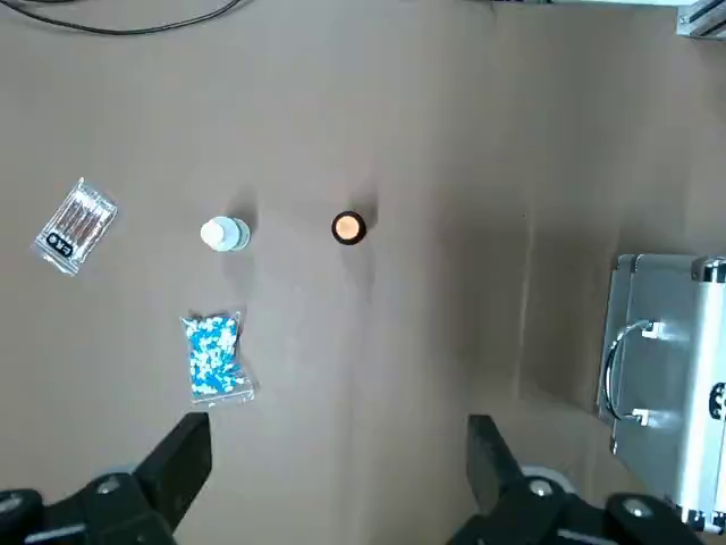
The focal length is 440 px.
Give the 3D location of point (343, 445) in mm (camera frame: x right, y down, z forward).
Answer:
(-33, 255, 673)

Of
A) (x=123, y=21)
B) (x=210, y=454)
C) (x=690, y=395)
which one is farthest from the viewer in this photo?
(x=123, y=21)

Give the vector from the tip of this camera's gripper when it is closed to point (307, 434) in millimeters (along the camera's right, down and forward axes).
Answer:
(-79, 187, 516)

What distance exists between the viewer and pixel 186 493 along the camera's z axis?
0.408 feet

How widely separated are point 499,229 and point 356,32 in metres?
0.35

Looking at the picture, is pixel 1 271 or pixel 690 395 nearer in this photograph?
pixel 690 395

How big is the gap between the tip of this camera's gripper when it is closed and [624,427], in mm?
502

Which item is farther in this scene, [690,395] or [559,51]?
[559,51]

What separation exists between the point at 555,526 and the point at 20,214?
2.616 feet

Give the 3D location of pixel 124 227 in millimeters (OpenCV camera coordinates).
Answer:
(-356, -76, 647)

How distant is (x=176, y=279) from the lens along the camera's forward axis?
653mm

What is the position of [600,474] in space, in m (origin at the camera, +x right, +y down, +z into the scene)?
(0.364, 0.302, 0.674)

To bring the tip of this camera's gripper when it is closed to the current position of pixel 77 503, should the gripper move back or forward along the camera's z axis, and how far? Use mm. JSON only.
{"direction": "back", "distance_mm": 63}

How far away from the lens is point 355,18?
0.62 metres

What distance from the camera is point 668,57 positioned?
2.043ft

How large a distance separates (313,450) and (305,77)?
0.55m

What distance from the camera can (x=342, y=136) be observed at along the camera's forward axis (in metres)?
0.64

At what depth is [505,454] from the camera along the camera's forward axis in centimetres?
11.4

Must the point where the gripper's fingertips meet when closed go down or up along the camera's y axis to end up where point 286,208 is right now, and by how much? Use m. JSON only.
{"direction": "up", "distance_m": 0.154}

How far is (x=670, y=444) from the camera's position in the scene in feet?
1.40

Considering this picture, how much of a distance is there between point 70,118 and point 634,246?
2.779ft

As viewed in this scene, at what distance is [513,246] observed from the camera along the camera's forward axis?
2.121ft

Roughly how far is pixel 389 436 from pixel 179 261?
1.348 feet

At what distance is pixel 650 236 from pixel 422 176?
1.144 ft

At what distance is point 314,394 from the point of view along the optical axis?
66.7 centimetres

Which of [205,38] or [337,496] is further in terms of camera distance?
[337,496]

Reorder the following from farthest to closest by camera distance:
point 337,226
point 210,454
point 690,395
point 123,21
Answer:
point 123,21, point 337,226, point 690,395, point 210,454
